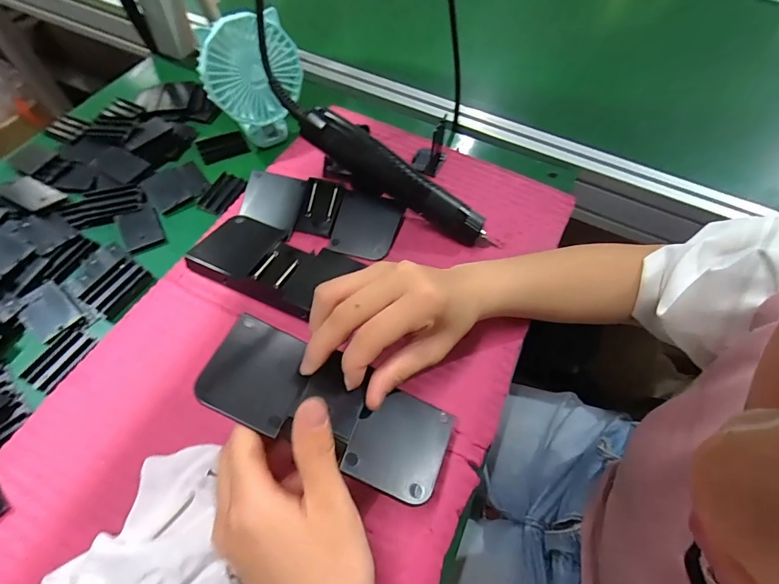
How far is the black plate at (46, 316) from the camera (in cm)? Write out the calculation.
Edge pixels: (25, 328), (68, 295)
Physical span ≈ 4.7 cm
Apparent span = √((68 - 25)² + (328 - 295)²) = 54 px
Focal length ≈ 400 px
Distance = focal length · physical span / apparent span = 400 · 4.7 / 54 = 34.8 cm
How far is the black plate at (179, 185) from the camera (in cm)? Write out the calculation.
Edge pixels: (148, 200), (202, 172)
Physical span ≈ 6.7 cm
Apparent span = √((202 - 148)² + (200 - 172)²) = 61 px
Distance = focal length · physical span / apparent span = 400 · 6.7 / 61 = 43.9 cm
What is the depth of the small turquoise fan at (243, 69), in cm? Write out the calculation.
Edge pixels: (268, 7), (268, 147)
Physical span ≈ 14.9 cm
Apparent span = 147 - 7 = 140 px
Distance = focal length · physical span / apparent span = 400 · 14.9 / 140 = 42.6 cm
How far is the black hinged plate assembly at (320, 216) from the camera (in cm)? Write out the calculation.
Edge pixels: (245, 188), (397, 235)
Physical span ≈ 16.2 cm
Apparent span = √((397 - 245)² + (235 - 188)²) = 159 px
Distance = focal length · physical span / apparent span = 400 · 16.2 / 159 = 40.8 cm
